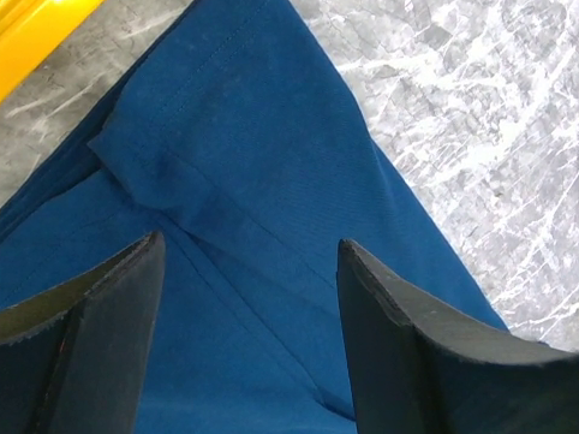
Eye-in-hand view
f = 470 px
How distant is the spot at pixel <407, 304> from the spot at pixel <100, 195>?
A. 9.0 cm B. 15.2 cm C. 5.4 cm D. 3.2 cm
B. 15.2 cm
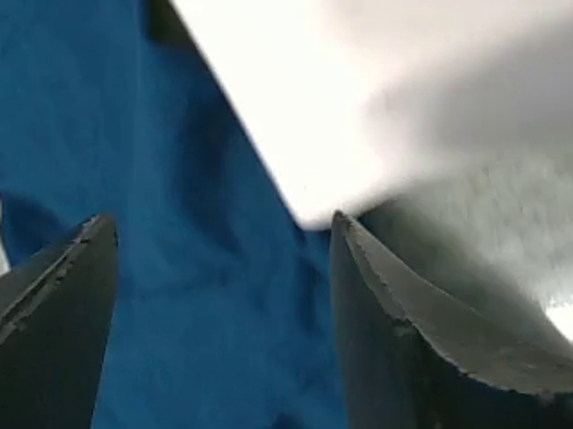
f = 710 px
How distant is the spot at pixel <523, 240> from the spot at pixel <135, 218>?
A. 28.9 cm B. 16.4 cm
B. 16.4 cm
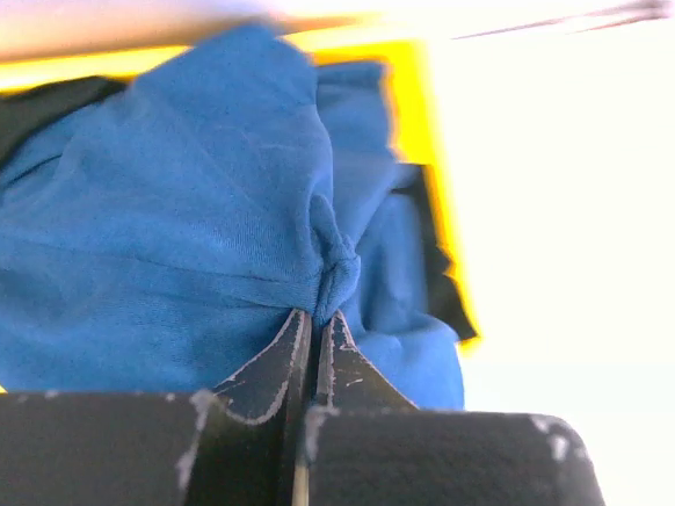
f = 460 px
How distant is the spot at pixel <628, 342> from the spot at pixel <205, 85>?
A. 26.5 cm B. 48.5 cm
B. 48.5 cm
